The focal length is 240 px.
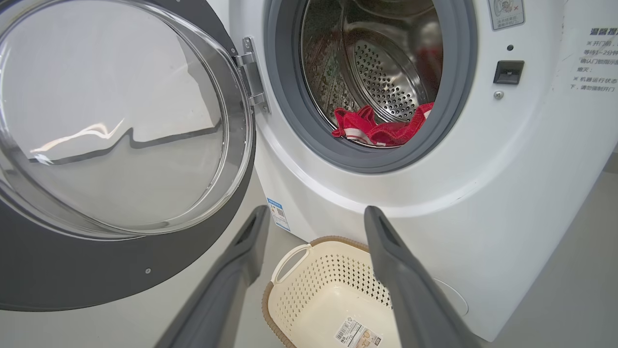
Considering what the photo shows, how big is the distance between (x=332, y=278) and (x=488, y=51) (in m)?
0.53

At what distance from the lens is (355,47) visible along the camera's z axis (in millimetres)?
746

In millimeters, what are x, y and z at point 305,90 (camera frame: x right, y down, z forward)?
(-8, -181, 537)

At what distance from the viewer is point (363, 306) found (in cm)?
53.0

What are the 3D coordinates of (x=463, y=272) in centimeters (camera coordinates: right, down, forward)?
(25.3, 16.0, 36.9)

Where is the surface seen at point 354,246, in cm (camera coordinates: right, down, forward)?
(10.1, 16.1, 51.2)

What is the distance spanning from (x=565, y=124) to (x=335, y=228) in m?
0.42

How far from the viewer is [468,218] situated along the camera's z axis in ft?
1.05

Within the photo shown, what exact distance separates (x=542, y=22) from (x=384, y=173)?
0.837 feet

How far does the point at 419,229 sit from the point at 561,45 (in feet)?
0.92

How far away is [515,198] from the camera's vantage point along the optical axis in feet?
0.89

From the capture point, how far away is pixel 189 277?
667 mm

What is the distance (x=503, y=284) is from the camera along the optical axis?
1.091 ft

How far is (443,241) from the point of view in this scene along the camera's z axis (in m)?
0.37

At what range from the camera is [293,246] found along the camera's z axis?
74.0 cm

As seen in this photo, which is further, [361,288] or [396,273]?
[361,288]

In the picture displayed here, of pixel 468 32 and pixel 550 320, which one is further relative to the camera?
pixel 550 320

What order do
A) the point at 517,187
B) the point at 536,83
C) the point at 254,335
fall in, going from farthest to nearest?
1. the point at 254,335
2. the point at 517,187
3. the point at 536,83

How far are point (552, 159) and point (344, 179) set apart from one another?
12.06 inches

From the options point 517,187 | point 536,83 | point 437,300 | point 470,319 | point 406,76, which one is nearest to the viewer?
point 437,300

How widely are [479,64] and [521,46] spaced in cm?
3.7

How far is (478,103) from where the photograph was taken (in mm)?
272

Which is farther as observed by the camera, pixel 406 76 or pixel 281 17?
pixel 406 76
